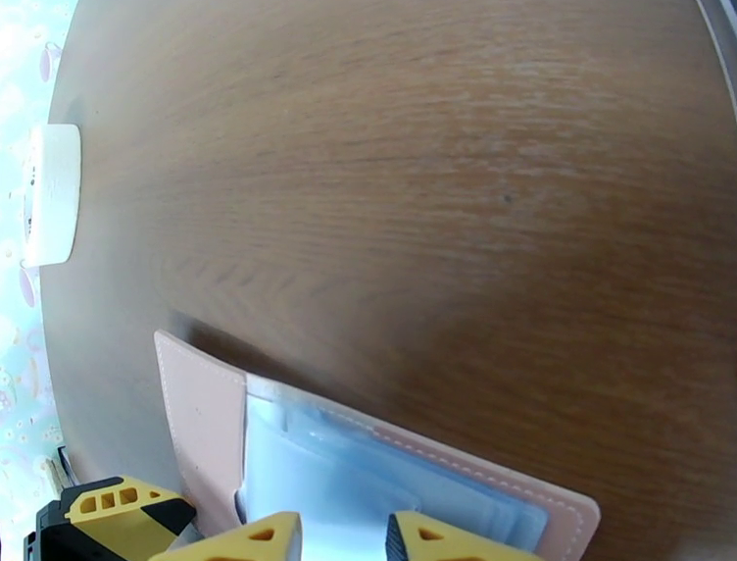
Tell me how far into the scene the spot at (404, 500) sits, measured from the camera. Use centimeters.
9.0 centimeters.

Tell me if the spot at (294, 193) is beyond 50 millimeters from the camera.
Yes.

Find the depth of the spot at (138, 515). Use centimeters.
13.9 centimeters.

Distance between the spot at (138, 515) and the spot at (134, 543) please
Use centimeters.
1.9 centimeters.

